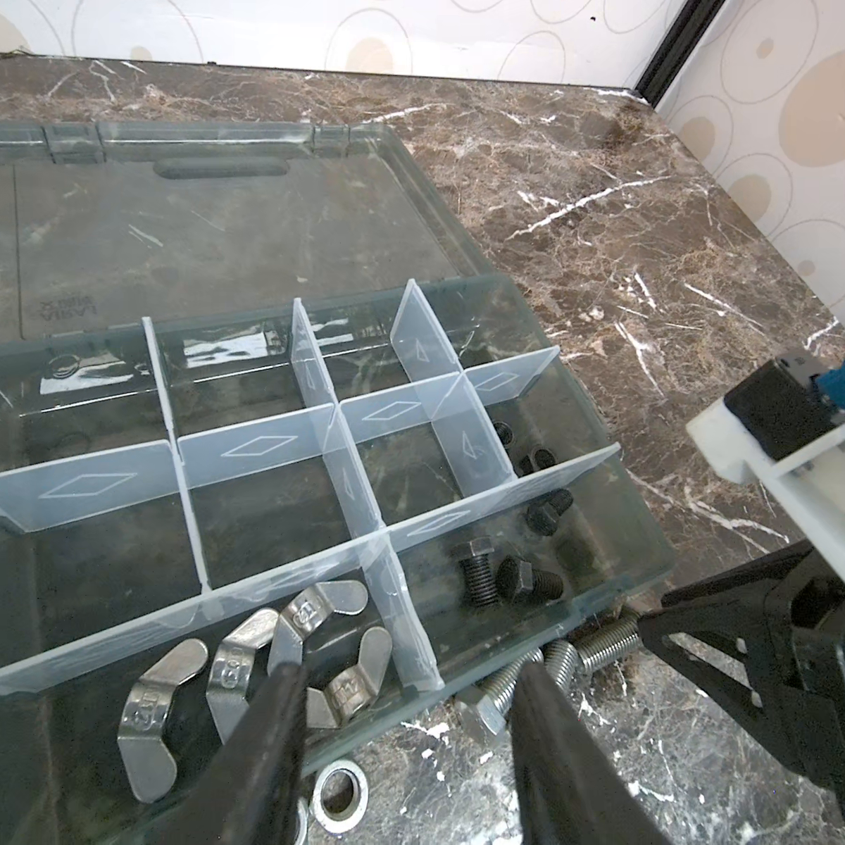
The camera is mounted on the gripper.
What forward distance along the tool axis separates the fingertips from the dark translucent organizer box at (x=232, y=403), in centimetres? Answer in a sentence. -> The approach-axis offset between the TCP and the dark translucent organizer box at (x=232, y=403) is 19cm.
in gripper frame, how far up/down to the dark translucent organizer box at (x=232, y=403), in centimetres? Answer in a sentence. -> The up/down move of the end effector in its own frame that lines it up with the dark translucent organizer box at (x=232, y=403) is 3cm down.
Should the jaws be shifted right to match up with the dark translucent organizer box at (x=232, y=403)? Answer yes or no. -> no
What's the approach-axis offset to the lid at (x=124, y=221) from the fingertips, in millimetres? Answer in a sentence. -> Along where the gripper points, the separation between its tips and the lid at (x=124, y=221) is 282mm.
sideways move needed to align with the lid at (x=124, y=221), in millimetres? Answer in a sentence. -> The off-center distance of the lid at (x=124, y=221) from the gripper centerline is 186mm left.
